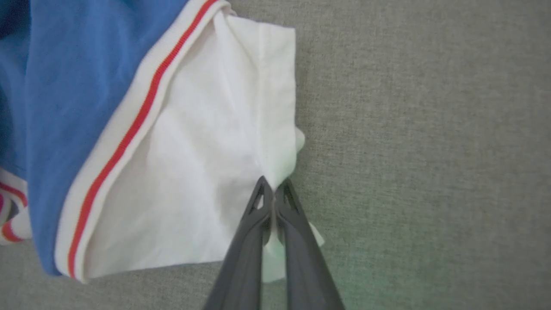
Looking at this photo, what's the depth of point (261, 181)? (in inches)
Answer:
4
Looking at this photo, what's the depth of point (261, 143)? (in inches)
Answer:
4
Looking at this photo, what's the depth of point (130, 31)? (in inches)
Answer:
4
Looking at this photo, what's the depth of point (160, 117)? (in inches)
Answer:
4
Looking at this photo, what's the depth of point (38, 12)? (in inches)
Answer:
5
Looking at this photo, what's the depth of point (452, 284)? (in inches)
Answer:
4
